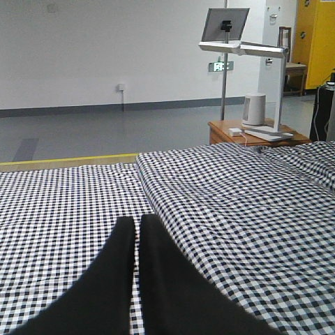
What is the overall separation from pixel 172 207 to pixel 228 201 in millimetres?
163

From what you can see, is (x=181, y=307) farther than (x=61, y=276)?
No

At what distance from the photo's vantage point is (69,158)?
115.96 inches

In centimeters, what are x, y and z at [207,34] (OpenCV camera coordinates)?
(25.3, -84.1, 219.5)

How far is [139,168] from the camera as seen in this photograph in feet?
4.490

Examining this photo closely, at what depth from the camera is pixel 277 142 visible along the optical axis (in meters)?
1.781

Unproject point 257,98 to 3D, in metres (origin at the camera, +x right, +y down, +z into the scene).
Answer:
(0.499, -0.383, 1.968)

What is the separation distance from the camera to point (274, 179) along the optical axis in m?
1.138

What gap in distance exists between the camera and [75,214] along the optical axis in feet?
3.583

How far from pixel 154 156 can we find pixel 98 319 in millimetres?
1344

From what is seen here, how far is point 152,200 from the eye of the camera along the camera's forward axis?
112.7cm

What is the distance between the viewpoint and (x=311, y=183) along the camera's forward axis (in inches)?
43.70

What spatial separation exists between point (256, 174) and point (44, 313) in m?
1.152

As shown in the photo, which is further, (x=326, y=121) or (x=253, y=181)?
(x=326, y=121)

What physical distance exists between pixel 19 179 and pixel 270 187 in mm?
932

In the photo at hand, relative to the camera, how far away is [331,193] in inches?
40.95

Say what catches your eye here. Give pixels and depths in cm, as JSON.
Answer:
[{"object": "bed cover", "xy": [236, 209], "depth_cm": 97.7}]
